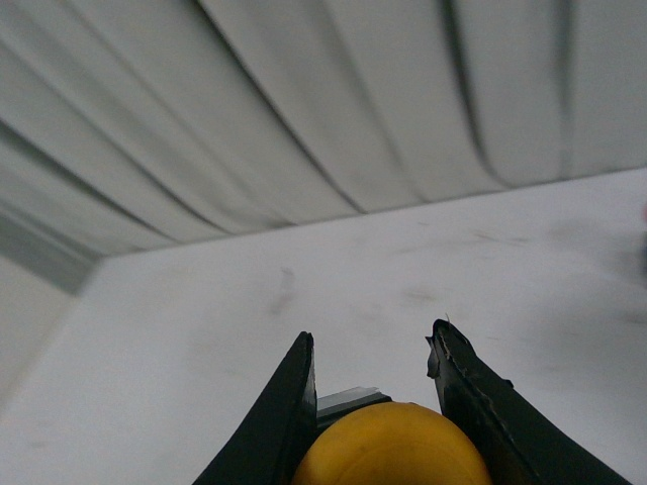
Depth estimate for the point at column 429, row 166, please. Estimated at 0.402 m.
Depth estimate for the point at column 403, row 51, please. Estimated at 0.293 m.
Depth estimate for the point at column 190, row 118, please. Estimated at 0.407 m.
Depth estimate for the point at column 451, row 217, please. Estimated at 0.469 m.
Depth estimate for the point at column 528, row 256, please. Estimated at 0.390 m.
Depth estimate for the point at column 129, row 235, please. Estimated at 0.731 m.
